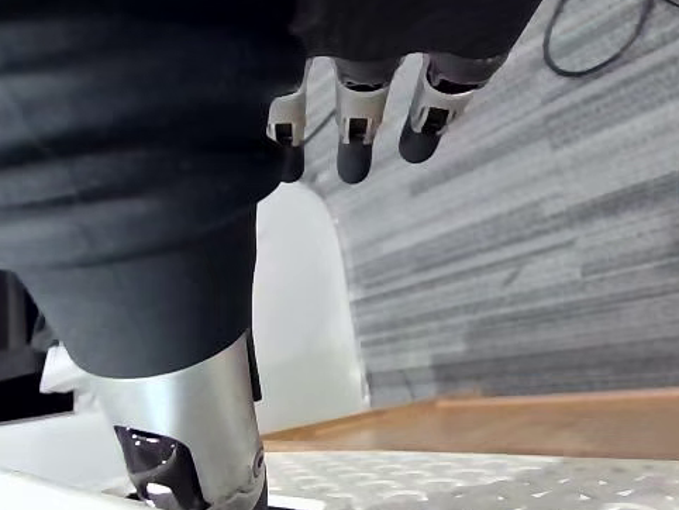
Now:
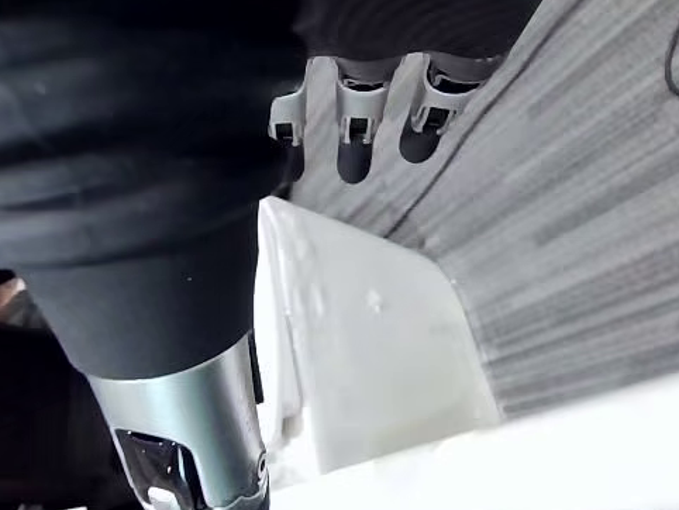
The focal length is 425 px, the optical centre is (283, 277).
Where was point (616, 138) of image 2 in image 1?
[492, 101]
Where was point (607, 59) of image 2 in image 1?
hidden
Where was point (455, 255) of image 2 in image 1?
[342, 195]
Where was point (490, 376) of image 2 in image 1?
[355, 314]
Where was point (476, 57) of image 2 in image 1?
on the gripper
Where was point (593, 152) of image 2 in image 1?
[471, 112]
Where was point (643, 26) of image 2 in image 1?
out of view
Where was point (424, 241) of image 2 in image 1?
[316, 176]
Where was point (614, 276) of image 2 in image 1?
[466, 232]
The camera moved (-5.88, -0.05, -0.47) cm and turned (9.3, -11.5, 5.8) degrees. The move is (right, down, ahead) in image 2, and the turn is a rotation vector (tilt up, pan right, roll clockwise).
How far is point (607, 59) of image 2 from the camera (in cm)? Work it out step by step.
Match in image 1: hidden, so can't triangulate
Depth ≈ 58.8 cm
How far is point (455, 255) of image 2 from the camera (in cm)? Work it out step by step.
Match in image 1: (342, 195)
Lens distortion: small
Without the rotation = (342, 195) rotated by (-9.3, 11.5, -5.8) degrees = (425, 253)
Disparity in x = 425 - 455 = -30 px
Pixels from centre = 425 - 283 = 142 px
Depth = (focal length * move right - pixels from centre * move ahead) / disparity = (425 * (-5.88) - 142 * (-0.47)) / (-30) = (-2499 - (-66.74)) / (-30) = -2432.26 / (-30) = 81.1 cm
